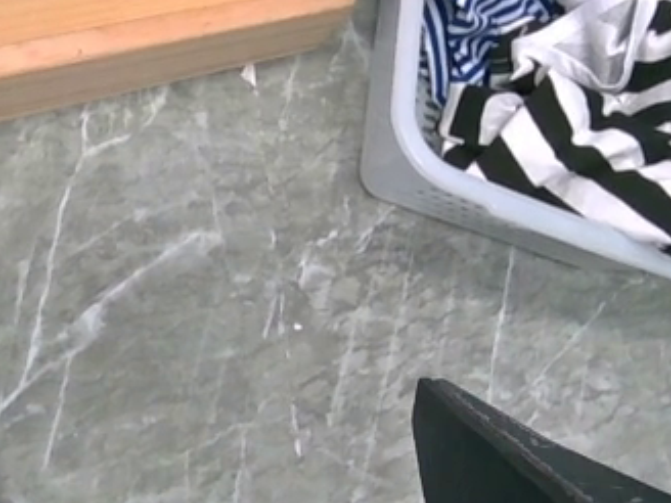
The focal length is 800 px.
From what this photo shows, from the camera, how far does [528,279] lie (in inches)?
22.40

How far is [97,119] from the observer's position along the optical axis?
44.4cm

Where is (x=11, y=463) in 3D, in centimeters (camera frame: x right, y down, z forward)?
(-15.8, 10.4, 36.9)

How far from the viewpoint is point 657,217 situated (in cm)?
46.0

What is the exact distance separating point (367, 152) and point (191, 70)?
12.0 centimetres

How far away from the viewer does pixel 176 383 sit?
42.3cm

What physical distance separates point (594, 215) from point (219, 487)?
0.840ft

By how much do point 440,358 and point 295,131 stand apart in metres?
0.17

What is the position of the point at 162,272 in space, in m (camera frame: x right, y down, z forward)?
(-0.096, 0.012, 0.437)

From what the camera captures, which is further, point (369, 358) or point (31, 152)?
point (369, 358)

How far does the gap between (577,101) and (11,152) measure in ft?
1.04

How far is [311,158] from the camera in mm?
509

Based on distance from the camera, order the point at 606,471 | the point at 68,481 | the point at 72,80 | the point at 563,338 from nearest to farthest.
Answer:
the point at 606,471 → the point at 68,481 → the point at 72,80 → the point at 563,338

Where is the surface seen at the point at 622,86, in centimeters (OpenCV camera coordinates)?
(17.0, -9.8, 51.4)

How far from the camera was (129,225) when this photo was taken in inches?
17.17

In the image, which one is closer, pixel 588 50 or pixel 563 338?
pixel 588 50

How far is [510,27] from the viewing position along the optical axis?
522mm

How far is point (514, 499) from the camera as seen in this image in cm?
10.1

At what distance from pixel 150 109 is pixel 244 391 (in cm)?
17.2

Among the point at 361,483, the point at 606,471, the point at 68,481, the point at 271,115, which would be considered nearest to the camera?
the point at 606,471

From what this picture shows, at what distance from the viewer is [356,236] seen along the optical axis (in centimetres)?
50.9

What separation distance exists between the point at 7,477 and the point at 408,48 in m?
0.30

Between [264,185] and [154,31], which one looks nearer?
[154,31]
